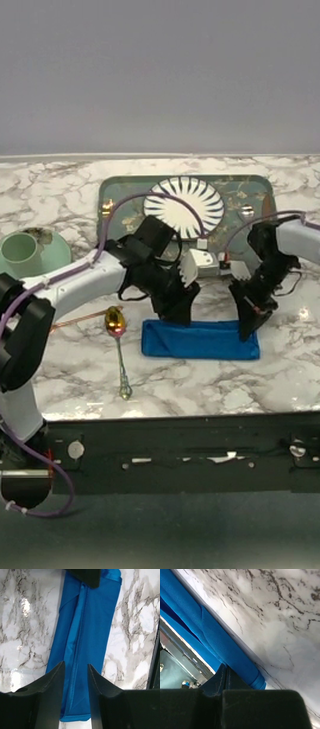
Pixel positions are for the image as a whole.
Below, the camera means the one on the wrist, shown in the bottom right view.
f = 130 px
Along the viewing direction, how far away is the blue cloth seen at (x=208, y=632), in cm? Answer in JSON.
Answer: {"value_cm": 10.7}
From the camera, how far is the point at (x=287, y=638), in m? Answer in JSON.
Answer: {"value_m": 0.073}
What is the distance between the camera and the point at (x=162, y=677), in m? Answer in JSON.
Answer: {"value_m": 0.859}
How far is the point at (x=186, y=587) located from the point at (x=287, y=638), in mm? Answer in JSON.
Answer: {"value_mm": 91}
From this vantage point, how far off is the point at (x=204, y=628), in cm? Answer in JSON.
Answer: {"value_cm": 10.7}
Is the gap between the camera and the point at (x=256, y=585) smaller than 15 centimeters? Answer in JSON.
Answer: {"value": true}
